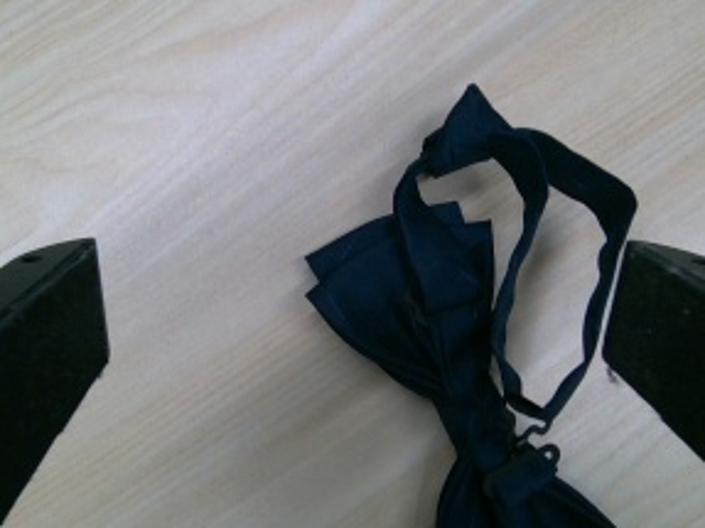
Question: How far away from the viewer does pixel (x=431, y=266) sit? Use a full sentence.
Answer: Seen from the camera, pixel (x=431, y=266) lies at a depth of 5.4 inches.

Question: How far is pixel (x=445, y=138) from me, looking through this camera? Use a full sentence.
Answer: Pixel (x=445, y=138) appears at a camera distance of 5.6 inches.

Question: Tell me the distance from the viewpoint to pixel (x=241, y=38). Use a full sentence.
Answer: The camera sees pixel (x=241, y=38) at a depth of 6.7 inches.

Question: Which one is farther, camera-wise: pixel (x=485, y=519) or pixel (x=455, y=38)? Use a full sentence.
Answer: Of pixel (x=485, y=519) and pixel (x=455, y=38), the one farther from the camera is pixel (x=455, y=38).

